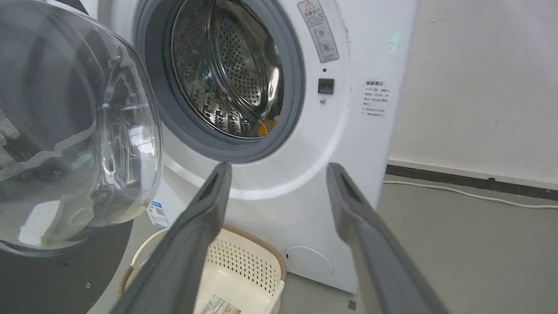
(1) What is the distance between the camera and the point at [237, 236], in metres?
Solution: about 0.547 m
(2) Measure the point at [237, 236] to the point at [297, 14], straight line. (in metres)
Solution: about 0.455 m
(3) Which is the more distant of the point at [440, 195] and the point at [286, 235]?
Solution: the point at [440, 195]
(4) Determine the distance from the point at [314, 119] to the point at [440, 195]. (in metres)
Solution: about 0.702 m
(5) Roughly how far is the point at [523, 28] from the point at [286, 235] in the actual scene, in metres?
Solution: about 0.803 m
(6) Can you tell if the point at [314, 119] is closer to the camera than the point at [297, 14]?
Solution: no
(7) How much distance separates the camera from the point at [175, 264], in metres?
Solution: about 0.063 m
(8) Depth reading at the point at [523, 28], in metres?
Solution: about 0.597 m
